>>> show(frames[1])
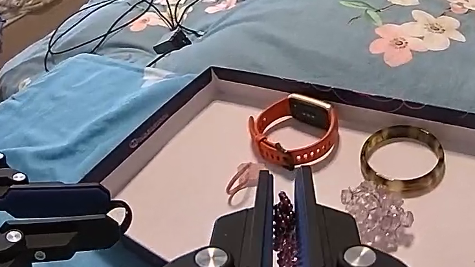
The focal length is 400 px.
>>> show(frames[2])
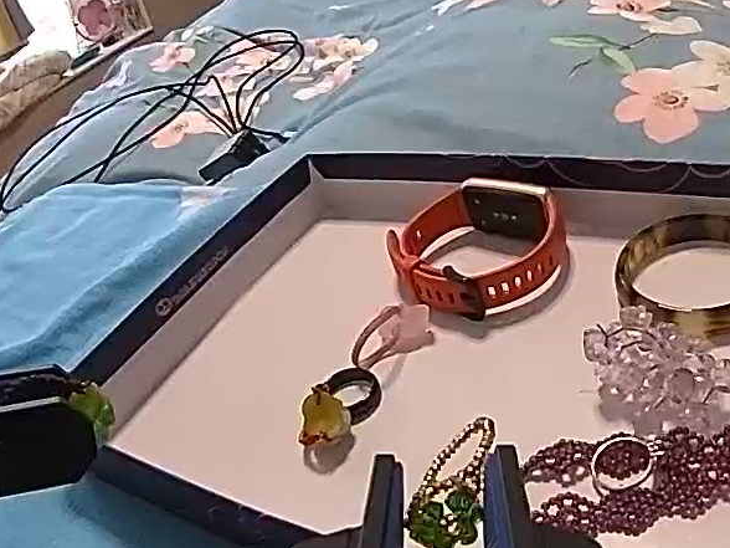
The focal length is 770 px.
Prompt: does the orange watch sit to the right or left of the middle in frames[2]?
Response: right

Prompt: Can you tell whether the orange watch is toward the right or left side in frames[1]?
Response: right

